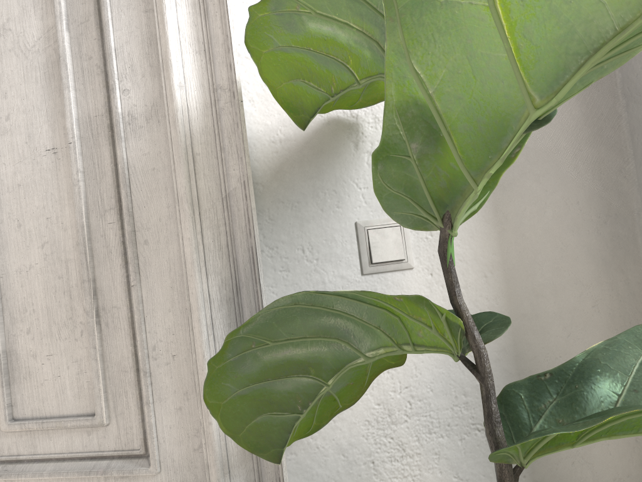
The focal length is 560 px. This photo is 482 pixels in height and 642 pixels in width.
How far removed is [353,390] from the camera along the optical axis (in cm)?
74

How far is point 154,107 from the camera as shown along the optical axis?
2.69 ft

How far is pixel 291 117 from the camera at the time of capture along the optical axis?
2.52 ft

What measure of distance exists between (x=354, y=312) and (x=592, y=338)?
1.70 feet

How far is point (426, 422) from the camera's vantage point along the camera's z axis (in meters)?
0.83

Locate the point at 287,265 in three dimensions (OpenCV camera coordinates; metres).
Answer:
(-0.05, 0.03, 0.81)

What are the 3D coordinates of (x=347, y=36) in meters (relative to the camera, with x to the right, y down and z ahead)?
(0.03, -0.23, 0.61)

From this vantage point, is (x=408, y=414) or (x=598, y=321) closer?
(x=408, y=414)

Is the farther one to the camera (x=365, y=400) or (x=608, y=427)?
(x=365, y=400)

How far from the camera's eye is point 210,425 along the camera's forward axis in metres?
0.77

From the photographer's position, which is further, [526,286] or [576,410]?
[526,286]

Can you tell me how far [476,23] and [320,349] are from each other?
366 millimetres

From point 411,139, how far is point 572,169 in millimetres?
549

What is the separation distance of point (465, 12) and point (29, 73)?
796 millimetres

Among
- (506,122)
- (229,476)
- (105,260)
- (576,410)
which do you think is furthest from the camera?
(105,260)

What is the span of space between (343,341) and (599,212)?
55cm

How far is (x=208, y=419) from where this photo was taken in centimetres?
77

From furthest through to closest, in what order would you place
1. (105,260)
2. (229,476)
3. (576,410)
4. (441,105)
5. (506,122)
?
1. (105,260)
2. (229,476)
3. (576,410)
4. (441,105)
5. (506,122)

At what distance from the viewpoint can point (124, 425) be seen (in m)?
0.85

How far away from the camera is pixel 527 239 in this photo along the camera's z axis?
2.85ft

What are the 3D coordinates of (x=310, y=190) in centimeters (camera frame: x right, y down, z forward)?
(-2, -8, 83)

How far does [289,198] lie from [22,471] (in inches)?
23.6

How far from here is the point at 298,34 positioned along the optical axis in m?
0.67
